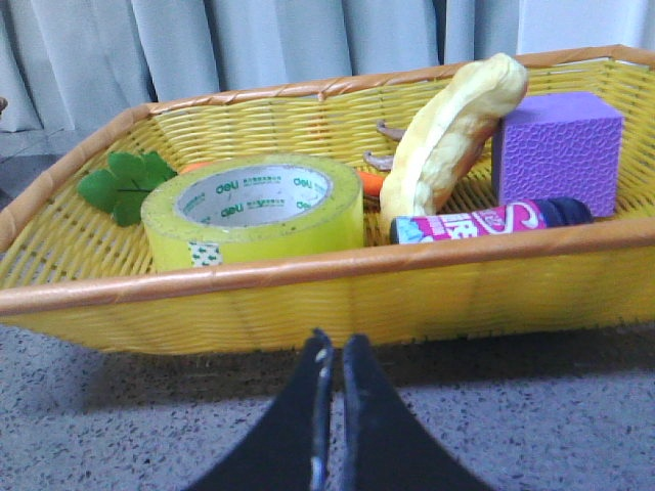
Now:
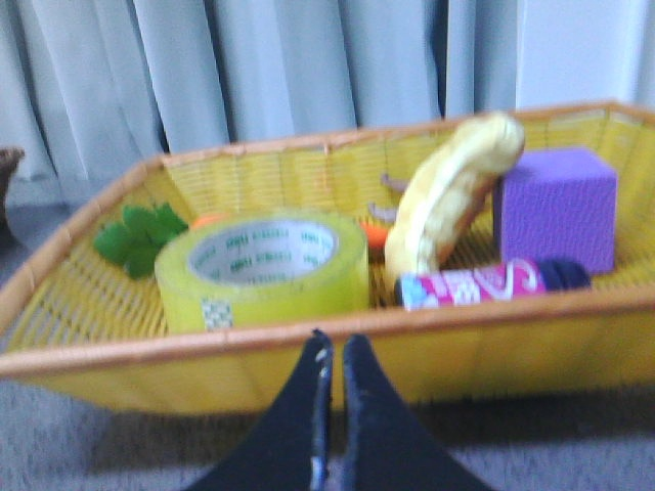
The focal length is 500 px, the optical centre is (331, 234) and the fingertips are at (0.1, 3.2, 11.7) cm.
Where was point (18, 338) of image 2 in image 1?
[1, 281]
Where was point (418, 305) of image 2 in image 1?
[414, 242]
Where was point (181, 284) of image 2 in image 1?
[169, 227]
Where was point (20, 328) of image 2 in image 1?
[3, 272]
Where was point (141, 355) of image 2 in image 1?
[125, 291]
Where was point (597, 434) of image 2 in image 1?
[594, 369]
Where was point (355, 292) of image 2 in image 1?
[349, 234]
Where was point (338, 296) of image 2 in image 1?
[331, 237]
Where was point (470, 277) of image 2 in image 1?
[468, 219]
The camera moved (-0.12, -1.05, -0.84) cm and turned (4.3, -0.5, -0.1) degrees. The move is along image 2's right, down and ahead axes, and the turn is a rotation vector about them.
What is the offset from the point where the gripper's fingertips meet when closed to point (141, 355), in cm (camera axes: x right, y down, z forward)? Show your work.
In image 1: (125, 291)
Lens distortion: small
With the camera's turn undone = (125, 291) rotated by (-4.3, 0.5, 0.1) degrees = (128, 329)
Shift in y = 329 - 355 = -26 px
Pixels from centre = 329 - 234 = 95 px
Depth = (focal length * move down - pixels from centre * move ahead) / shift = (500 * (-1.05) - 95 * (-0.84)) / (-26) = (-525 - (-79.8)) / (-26) = -445.2 / (-26) = 17.1 cm
Right of the camera = (x - centre x) * depth / focal length = (141 - 331) * 17.1 / 500 = -6.5 cm
Down from the camera = (y - centre y) * depth / focal length = (355 - 234) * 17.1 / 500 = 4.1 cm
From the fingertips = (right, down, depth) - fingertips = (-6.5, 4.1, 17.1) - (0.1, 3.2, 11.7) = (-6.6, 0.9, 5.4) cm
Would the fingertips close on that exact spot? no
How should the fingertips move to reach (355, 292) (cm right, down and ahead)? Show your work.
In image 1: (349, 234)
Lens distortion: small
With the camera's turn undone = (349, 234) rotated by (-4.3, 0.5, 0.1) degrees = (353, 272)
Shift in y = 272 - 292 = -20 px
Pixels from centre = 272 - 234 = 38 px
Depth = (focal length * move down - pixels from centre * move ahead) / shift = (500 * (-1.05) - 38 * (-0.84)) / (-20) = (-525 - (-31.92)) / (-20) = -493.08 / (-20) = 24.7 cm
Right of the camera = (x - centre x) * depth / focal length = (355 - 331) * 24.7 / 500 = 1.2 cm
Down from the camera = (y - centre y) * depth / focal length = (292 - 234) * 24.7 / 500 = 2.9 cm
From the fingertips = (right, down, depth) - fingertips = (1.2, 2.9, 24.7) - (0.1, 3.2, 11.7) = (1.1, -0.3, 13.0) cm
Would the fingertips close on that exact spot? no
